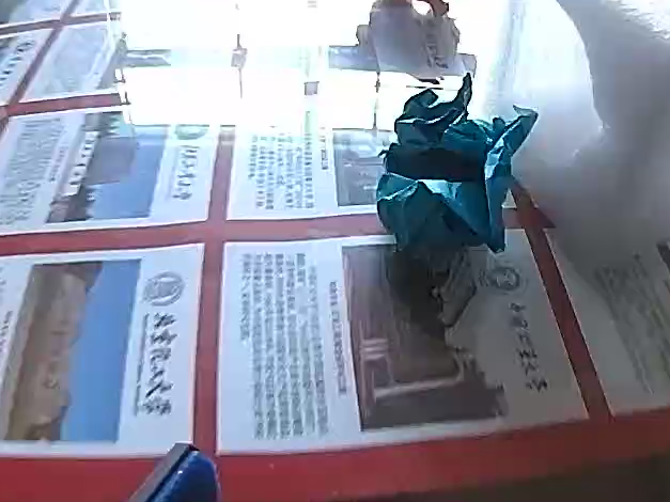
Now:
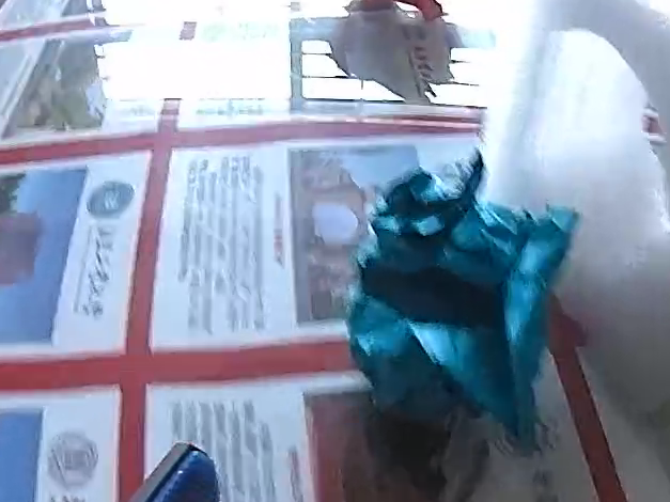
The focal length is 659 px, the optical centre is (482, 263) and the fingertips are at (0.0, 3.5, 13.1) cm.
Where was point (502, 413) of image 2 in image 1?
[483, 233]
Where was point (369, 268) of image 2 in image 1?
[392, 152]
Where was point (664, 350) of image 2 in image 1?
[604, 222]
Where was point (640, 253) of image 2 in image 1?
[583, 152]
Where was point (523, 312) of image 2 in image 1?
[496, 167]
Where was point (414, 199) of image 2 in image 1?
[422, 105]
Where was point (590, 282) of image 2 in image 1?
[551, 178]
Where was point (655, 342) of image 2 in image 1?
[597, 216]
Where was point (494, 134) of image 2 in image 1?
[481, 75]
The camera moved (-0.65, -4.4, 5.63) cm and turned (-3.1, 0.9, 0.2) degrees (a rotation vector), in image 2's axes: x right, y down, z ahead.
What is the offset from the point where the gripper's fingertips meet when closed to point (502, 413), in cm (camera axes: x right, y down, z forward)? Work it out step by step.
In image 1: (483, 233)
Lens distortion: small
With the camera's turn undone = (483, 233) rotated by (3.1, -0.9, -0.2) degrees = (472, 197)
Disparity in y = 197 - 413 = -216 px
Pixels from centre = 197 - 263 = -66 px
Depth = (focal length * move down - pixels from centre * move ahead) / disparity = (659 * (-4.4) - (-66) * 5.63) / (-216) = (-2899.6 - (-371.58)) / (-216) = -2528.02 / (-216) = 11.7 cm
Right of the camera = (x - centre x) * depth / focal length = (502 - 482) * 11.7 / 659 = 0.4 cm
Down from the camera = (y - centre y) * depth / focal length = (413 - 263) * 11.7 / 659 = 2.7 cm
Offset = (right, down, depth) - fingertips = (0.4, 2.7, 11.7) - (0.0, 3.5, 13.1) = (0.4, -0.8, -1.4) cm
Between the fingers? maybe
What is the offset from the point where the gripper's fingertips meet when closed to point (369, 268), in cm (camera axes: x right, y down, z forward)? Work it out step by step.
In image 1: (392, 152)
Lens distortion: small
With the camera's turn undone = (392, 152) rotated by (3.1, -0.9, -0.2) degrees = (380, 115)
Disparity in y = 115 - 268 = -153 px
Pixels from centre = 115 - 263 = -148 px
Depth = (focal length * move down - pixels from centre * move ahead) / disparity = (659 * (-4.4) - (-148) * 5.63) / (-153) = (-2899.6 - (-833.24)) / (-153) = -2066.36 / (-153) = 13.5 cm
Right of the camera = (x - centre x) * depth / focal length = (369 - 482) * 13.5 / 659 = -2.3 cm
Down from the camera = (y - centre y) * depth / focal length = (268 - 263) * 13.5 / 659 = 0.1 cm
Offset = (right, down, depth) - fingertips = (-2.3, 0.1, 13.5) - (0.0, 3.5, 13.1) = (-2.3, -3.4, 0.4) cm
Between the fingers? no
